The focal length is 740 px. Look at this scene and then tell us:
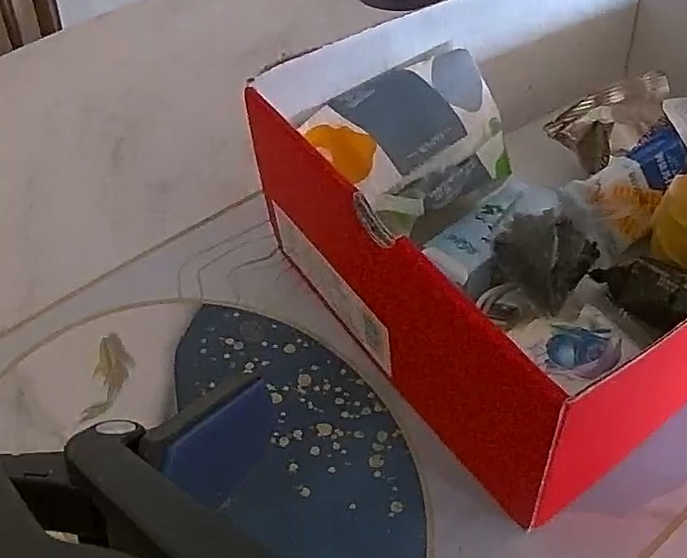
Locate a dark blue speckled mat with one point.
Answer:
[282, 435]

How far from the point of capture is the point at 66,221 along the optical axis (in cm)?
44.2

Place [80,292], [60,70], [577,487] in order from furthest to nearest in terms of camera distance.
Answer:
[60,70]
[80,292]
[577,487]

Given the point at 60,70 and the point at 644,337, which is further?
the point at 60,70

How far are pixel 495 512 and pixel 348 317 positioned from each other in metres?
0.12

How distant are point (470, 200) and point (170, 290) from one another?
16.8 centimetres

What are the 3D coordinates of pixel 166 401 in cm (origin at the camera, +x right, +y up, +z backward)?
(-8.8, -6.0, -35.3)

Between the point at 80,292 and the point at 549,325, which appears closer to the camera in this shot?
the point at 549,325

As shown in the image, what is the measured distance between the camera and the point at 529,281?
32.0 centimetres

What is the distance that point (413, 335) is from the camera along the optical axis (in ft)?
0.94

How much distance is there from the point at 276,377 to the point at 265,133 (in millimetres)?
115

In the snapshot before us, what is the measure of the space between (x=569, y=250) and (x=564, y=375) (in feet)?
0.21

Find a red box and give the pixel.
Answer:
(480,296)

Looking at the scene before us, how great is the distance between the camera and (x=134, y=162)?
472mm

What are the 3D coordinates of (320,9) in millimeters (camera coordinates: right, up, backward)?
(-24, 216, -578)

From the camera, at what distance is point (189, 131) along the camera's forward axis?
488mm

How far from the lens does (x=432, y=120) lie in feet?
1.15

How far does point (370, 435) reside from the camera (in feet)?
1.09

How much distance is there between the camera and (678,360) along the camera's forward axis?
24.6cm
